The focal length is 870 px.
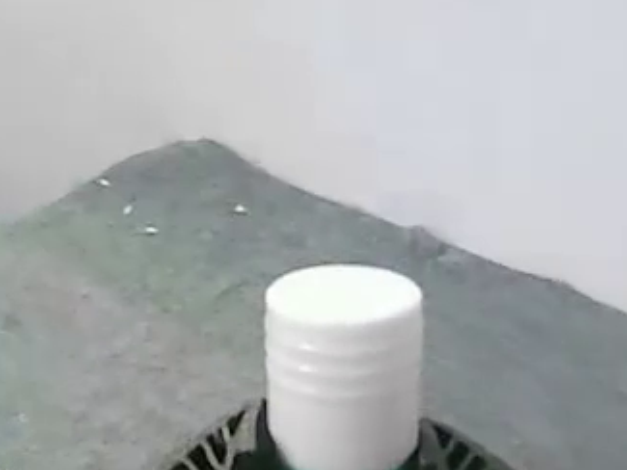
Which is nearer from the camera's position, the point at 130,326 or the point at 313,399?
the point at 313,399

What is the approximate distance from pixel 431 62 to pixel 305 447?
19.93 inches

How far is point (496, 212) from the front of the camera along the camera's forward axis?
0.631 meters

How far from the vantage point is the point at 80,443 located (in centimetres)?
56.5

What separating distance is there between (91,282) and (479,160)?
12.50 inches

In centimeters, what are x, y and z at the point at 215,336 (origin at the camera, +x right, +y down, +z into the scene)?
(-7.0, 7.3, 63.4)

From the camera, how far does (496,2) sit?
1.721 feet

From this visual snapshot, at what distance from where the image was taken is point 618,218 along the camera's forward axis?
56.0cm

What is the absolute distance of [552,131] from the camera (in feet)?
1.811

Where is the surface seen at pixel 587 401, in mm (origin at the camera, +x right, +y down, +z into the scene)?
(177, 108, 548)

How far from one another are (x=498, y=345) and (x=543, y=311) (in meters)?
0.050

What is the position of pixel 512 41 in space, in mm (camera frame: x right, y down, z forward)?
(123, -120, 532)

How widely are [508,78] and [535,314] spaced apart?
0.179 m

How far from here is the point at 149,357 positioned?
2.062 feet

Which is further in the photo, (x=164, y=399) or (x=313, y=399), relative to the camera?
(x=164, y=399)

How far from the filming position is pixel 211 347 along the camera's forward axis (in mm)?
625

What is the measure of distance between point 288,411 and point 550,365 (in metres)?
0.494

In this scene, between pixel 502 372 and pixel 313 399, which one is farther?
pixel 502 372

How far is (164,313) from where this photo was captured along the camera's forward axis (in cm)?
66.1

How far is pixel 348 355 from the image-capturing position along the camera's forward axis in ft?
0.365

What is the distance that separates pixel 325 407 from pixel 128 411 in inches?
19.50
